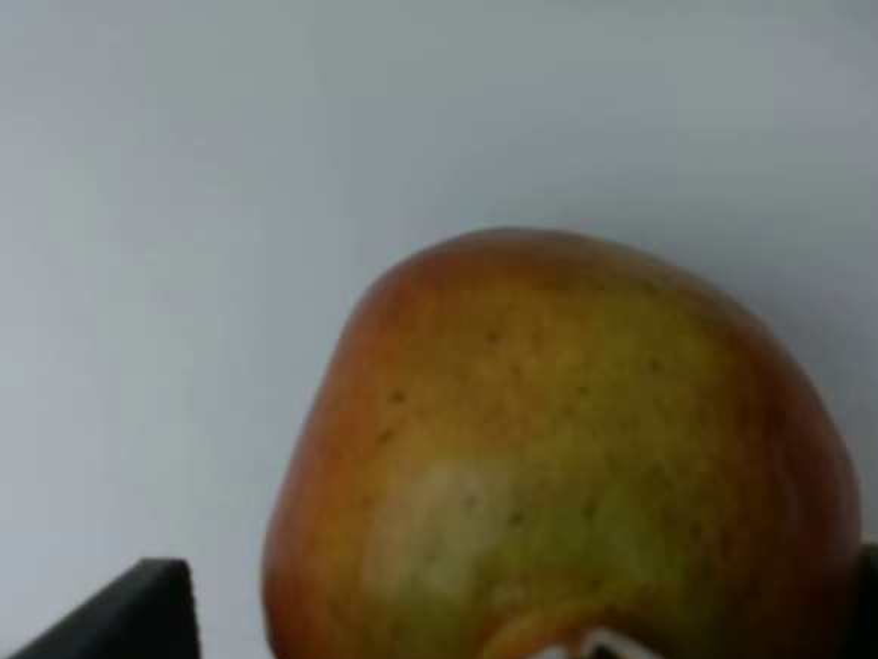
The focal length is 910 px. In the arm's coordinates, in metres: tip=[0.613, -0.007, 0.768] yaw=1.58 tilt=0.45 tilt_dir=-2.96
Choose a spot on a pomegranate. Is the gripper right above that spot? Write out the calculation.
Pomegranate: pixel (559, 484)
Spot straight below the gripper: (517, 603)
Gap right in the image: about 0.006 m
Gap up in the image: about 0.018 m
Image right, in the arm's axes = (cos(yaw), sin(yaw)) = (cos(1.58), sin(1.58)) = (-0.009, 1.000)
Image up, in the arm's axes = (-sin(yaw), cos(yaw)) = (-1.000, -0.009)
Move = gap right * image right + gap up * image up = 0.006 * (-0.009, 1.000) + 0.018 * (-1.000, -0.009) = (-0.018, 0.006) m
Goal = tip + move = (0.613, -0.007) + (-0.018, 0.006) = (0.595, -0.001) m
Length of the move = sqrt((-0.018)^2 + 0.006^2) = 0.019 m
Lined up (within 0.02 m)? 0.019 < 0.02, so yes
